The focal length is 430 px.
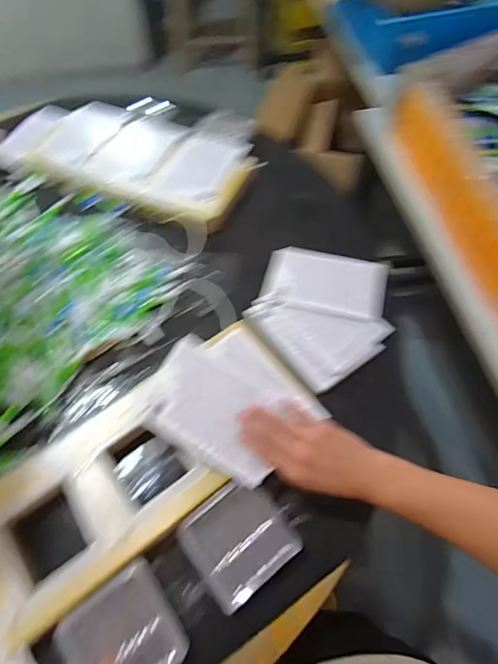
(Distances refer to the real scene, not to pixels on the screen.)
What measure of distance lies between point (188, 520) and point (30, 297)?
409mm

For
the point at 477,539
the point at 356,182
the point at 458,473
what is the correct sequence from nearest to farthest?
1. the point at 477,539
2. the point at 356,182
3. the point at 458,473

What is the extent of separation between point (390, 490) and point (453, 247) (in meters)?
0.429

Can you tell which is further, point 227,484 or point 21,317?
point 21,317

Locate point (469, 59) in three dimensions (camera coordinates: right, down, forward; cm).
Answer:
(47.2, -58.5, 89.4)

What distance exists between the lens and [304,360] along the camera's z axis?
627 millimetres

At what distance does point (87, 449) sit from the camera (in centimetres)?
54.9

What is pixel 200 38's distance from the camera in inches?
86.24

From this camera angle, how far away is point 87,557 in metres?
0.493

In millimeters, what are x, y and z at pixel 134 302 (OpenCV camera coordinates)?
(-185, -48, 673)

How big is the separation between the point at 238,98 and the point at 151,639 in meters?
2.455

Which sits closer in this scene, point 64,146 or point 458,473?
point 64,146

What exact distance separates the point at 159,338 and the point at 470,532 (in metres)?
0.444

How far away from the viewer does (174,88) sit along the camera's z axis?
7.979ft

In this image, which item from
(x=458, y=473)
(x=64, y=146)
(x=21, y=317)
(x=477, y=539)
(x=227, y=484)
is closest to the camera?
(x=477, y=539)

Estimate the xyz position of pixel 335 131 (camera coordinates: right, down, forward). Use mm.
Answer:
(304, -710, 1466)

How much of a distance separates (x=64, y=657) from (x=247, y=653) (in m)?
0.192

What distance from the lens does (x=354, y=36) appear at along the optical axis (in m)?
1.090

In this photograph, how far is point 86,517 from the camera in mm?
513

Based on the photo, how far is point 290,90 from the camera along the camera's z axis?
5.244ft

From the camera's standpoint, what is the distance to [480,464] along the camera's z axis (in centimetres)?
133.7

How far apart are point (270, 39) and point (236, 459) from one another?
2.440 meters

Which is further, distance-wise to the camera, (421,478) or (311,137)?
(311,137)
